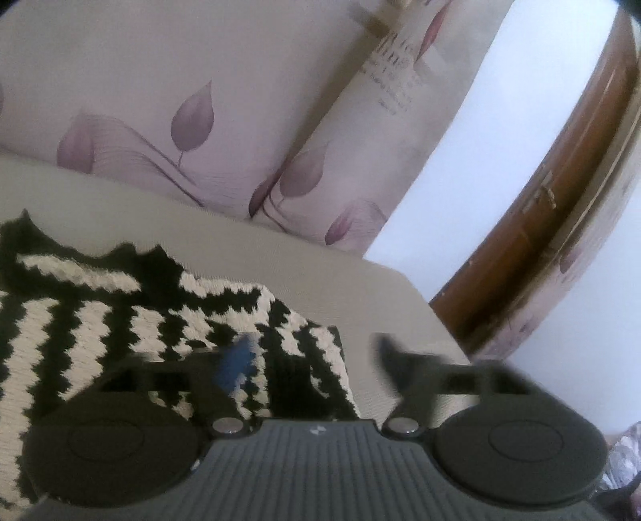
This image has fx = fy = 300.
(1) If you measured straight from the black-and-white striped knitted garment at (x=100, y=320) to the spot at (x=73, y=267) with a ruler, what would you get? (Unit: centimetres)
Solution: Estimated: 5.5 cm.
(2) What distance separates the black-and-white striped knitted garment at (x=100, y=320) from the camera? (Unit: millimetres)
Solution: Its depth is about 157 mm.
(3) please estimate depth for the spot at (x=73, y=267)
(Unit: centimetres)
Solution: 16.9 cm from the camera.
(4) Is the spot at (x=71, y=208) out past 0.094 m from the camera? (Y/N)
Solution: Y.
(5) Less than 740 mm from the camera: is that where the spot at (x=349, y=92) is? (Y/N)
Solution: Y.
